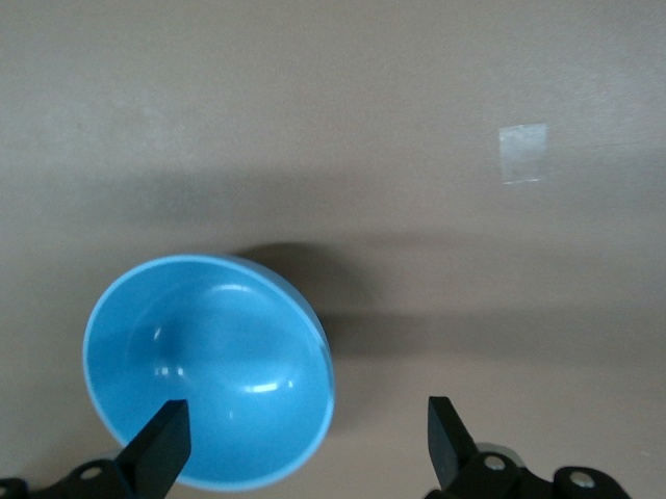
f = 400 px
The distance from the camera to the sky-blue bowl located at column 208, row 369 is 26 cm.
The camera is separated from the brown tabletop located at column 416, row 125 by 22 cm.
The depth of the spot at pixel column 322, row 161 is 23 cm.
The spot at pixel column 322, row 161 and the sky-blue bowl located at column 208, row 369 sit about 15 cm from each other.
Measured from the camera, the spot at pixel column 72, row 42 is 23 cm away.
From the spot at pixel column 396, row 379 to the spot at pixel column 72, row 42 it is 28 cm.
The distance from the spot at pixel column 161, row 458 to the brown tabletop located at column 416, row 125 is 19 cm.
